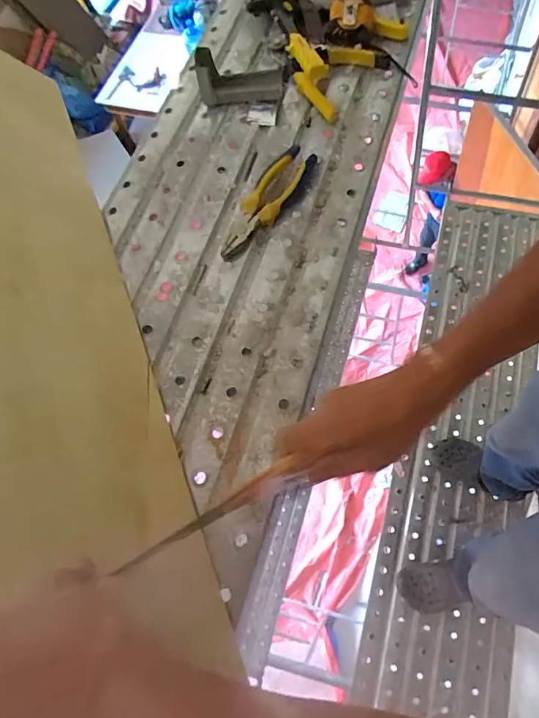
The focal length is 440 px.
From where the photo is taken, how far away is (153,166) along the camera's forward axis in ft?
2.335

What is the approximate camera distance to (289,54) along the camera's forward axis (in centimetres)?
71.6

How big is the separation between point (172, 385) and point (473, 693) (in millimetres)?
1082

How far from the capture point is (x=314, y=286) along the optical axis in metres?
0.583

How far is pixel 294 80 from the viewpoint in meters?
0.711

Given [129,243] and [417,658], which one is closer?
[129,243]

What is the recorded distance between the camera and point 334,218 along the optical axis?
62.0cm

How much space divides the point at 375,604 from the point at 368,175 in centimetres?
105.4

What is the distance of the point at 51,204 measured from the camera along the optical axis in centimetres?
64.4

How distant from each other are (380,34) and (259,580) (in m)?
0.842

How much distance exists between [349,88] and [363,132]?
10.7cm

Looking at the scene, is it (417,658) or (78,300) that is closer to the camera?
(78,300)

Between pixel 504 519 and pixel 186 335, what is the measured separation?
104.0 centimetres

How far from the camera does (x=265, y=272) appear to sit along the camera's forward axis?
1.987 feet

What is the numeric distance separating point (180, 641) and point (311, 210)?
21.02 inches

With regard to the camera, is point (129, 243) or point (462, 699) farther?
point (462, 699)

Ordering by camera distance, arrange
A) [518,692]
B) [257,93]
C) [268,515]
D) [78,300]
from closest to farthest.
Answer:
[268,515] → [78,300] → [257,93] → [518,692]

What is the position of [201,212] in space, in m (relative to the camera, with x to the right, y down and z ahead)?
(-0.091, -0.218, 0.663)

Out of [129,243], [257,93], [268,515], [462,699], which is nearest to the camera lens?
[268,515]

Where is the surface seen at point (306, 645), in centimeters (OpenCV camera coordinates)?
(20.7, 136.3, 221.2)

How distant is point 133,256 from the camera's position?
64.7cm

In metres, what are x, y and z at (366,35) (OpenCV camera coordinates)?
(0.167, -0.551, 0.703)

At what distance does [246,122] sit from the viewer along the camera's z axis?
71.0 cm
